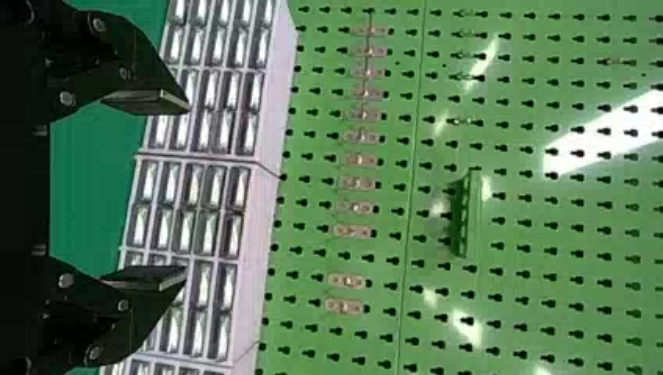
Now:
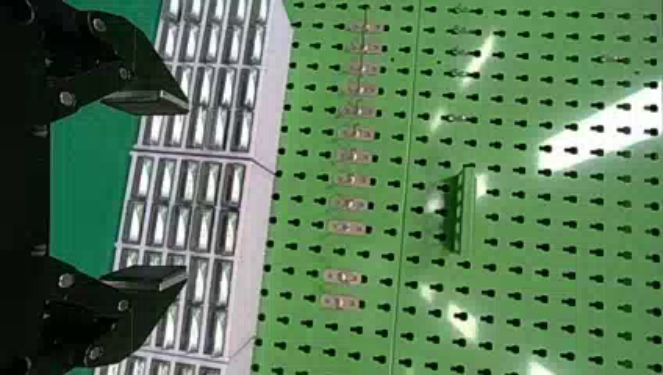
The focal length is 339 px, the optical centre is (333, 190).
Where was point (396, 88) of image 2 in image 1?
[401, 91]
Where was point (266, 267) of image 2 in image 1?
[270, 271]
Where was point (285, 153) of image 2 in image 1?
[290, 157]
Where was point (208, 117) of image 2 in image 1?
[213, 121]
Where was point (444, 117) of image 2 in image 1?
[450, 121]
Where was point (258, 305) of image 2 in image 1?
[262, 309]
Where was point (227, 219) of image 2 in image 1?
[231, 223]
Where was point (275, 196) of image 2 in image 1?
[280, 199]
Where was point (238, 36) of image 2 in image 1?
[243, 40]
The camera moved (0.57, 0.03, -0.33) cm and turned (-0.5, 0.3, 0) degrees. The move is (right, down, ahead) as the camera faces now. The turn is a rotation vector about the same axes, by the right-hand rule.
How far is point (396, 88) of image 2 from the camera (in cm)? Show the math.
Same point in image 1: (401, 91)
Lens distortion: small
Corrected for the turn = (401, 91) rotated by (0.5, -0.3, 0) degrees = (399, 88)
Shift in x = 399 − 396 = 3 px, too small to triangulate
Depth ≈ 72.0 cm
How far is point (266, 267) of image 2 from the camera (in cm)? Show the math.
Same point in image 1: (270, 271)
Lens distortion: small
Corrected for the turn = (270, 271) rotated by (0.5, -0.3, 0) degrees = (268, 268)
Shift in x = 268 − 266 = 2 px, too small to triangulate
Depth ≈ 71.6 cm
